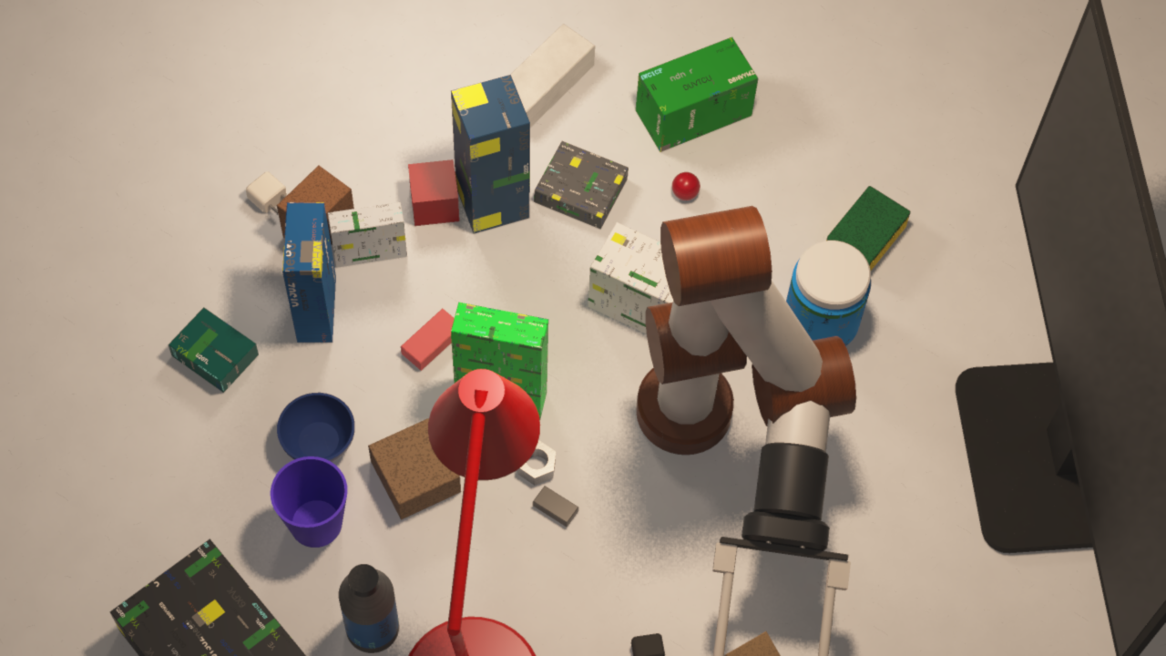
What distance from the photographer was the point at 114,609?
6.803ft

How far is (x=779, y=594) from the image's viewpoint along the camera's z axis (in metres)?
2.16

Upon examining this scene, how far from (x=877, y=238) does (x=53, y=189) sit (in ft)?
3.11

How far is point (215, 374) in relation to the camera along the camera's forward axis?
2.23m

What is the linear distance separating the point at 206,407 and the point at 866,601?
743 mm

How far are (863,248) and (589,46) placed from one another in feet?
1.34

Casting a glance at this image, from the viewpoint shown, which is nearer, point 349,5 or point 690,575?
point 690,575

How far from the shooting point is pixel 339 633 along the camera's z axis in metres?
2.13

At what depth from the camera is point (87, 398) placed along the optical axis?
2.25m

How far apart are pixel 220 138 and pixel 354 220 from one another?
0.800ft

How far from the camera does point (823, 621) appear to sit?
6.677 ft

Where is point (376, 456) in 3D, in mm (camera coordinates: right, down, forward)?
(-219, 137, 2178)

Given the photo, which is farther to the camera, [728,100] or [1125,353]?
[728,100]

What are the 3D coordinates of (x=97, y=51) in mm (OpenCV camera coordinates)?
(-582, -332, 2465)

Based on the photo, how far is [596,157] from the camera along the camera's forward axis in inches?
93.71

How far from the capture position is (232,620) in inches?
81.57
